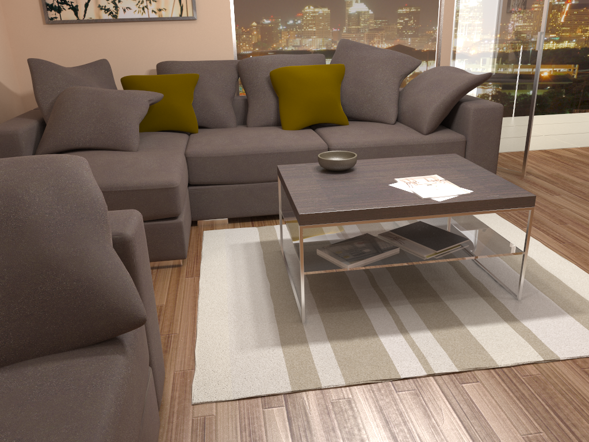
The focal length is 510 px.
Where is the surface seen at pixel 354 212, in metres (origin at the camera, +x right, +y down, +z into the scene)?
(0.26, -0.04, 2.25)

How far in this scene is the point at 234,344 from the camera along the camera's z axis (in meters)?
2.27

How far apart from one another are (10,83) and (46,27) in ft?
1.86

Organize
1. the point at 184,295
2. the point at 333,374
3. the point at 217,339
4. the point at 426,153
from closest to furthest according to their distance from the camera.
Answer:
the point at 333,374
the point at 217,339
the point at 184,295
the point at 426,153

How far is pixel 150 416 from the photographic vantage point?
1.58m

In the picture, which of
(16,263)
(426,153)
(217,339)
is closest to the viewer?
(16,263)

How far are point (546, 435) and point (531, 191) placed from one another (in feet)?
9.29

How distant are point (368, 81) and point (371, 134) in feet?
1.84

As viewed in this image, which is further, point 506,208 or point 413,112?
point 413,112

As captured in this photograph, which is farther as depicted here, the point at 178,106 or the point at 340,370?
the point at 178,106

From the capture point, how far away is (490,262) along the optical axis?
2978 mm

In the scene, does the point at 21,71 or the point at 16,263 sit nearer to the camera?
the point at 16,263

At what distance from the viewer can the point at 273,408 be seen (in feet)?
6.21

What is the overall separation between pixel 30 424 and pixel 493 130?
3486mm

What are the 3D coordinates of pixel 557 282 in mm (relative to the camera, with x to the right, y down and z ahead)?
(1399, 329, 2713)

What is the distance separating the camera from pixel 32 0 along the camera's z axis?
426 centimetres

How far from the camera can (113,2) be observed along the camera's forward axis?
171 inches

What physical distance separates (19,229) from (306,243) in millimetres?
1547

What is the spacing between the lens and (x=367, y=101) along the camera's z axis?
13.3 feet

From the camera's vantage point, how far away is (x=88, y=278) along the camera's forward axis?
1347mm

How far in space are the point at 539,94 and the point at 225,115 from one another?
6.66 meters

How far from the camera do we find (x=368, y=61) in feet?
13.5

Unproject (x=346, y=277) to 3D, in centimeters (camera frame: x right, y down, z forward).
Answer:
(29, 32, 284)
